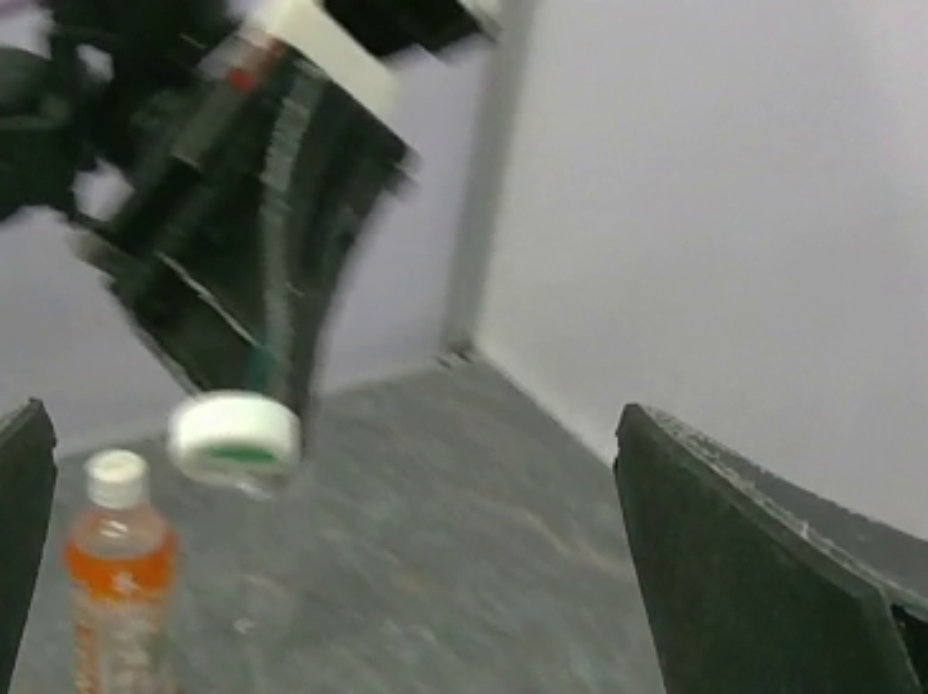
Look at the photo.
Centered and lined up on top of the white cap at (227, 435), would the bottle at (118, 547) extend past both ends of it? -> Yes.
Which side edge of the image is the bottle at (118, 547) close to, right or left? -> Left.
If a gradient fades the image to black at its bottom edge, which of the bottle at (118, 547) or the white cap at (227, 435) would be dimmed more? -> The bottle.
